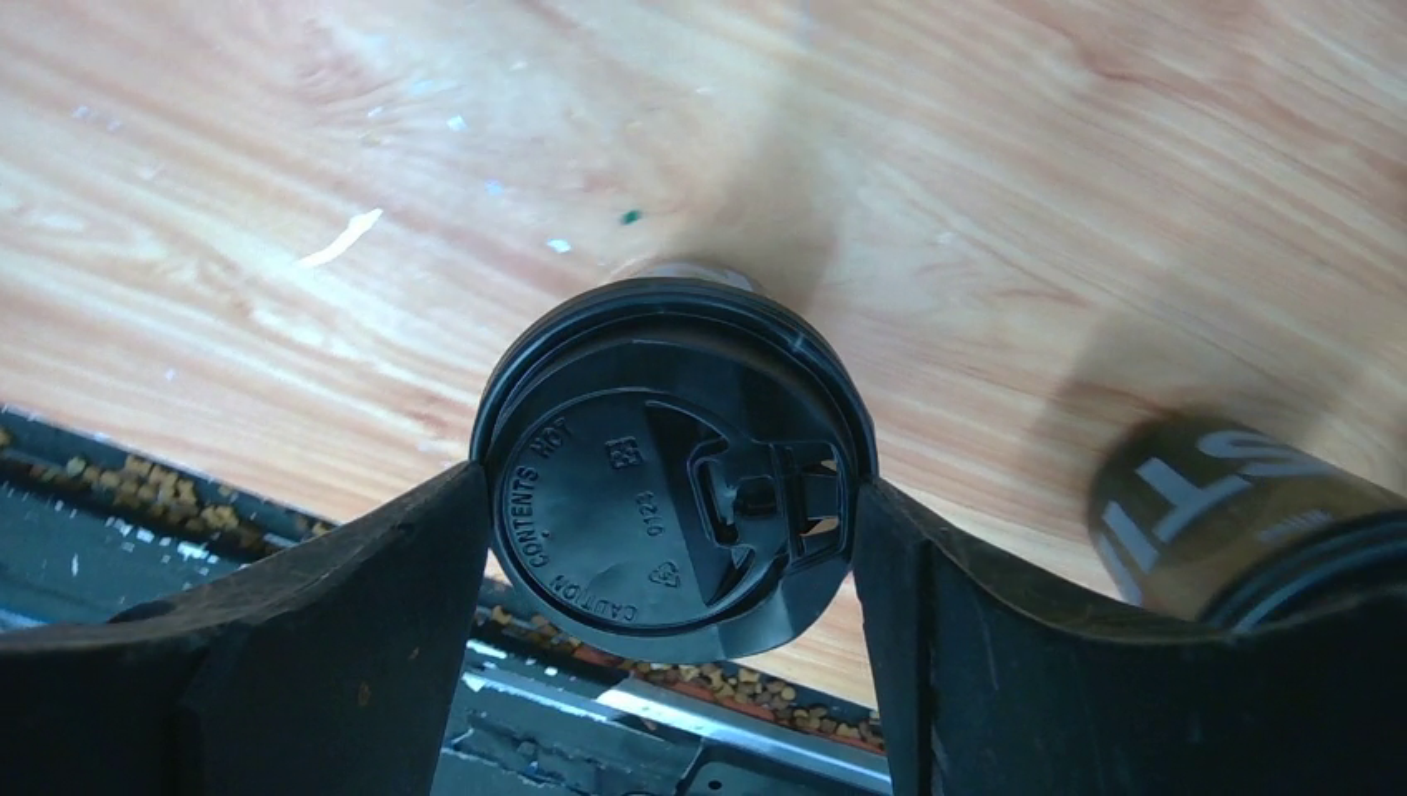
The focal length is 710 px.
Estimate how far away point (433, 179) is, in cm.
22.2
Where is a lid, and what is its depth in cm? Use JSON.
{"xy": [676, 438], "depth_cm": 13.4}
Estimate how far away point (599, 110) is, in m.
0.212
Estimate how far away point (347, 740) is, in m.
0.089
